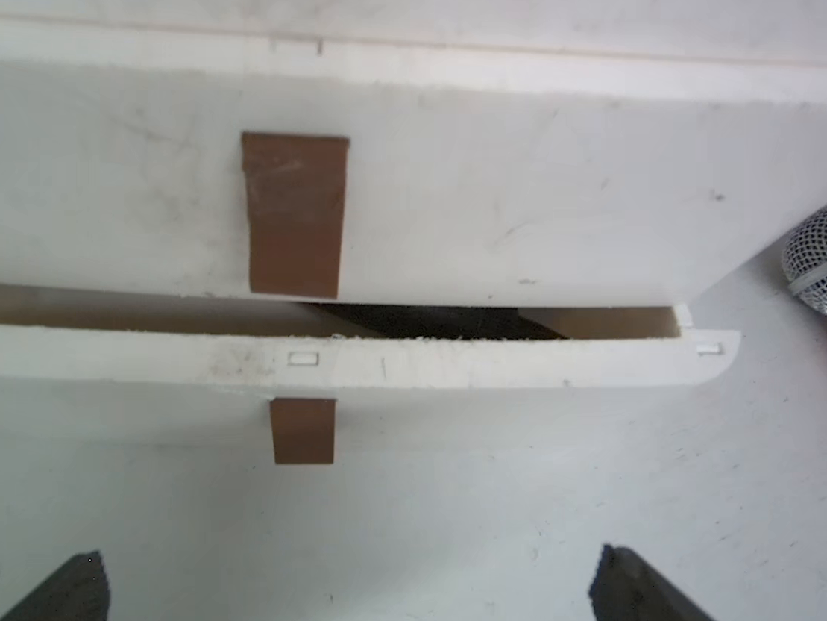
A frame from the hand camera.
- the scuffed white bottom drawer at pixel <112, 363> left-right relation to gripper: Left
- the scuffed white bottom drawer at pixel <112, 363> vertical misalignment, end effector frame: Up: 1.0 cm
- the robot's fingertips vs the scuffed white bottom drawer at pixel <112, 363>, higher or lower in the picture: Lower
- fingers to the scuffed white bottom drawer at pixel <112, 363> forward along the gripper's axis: 5.3 cm
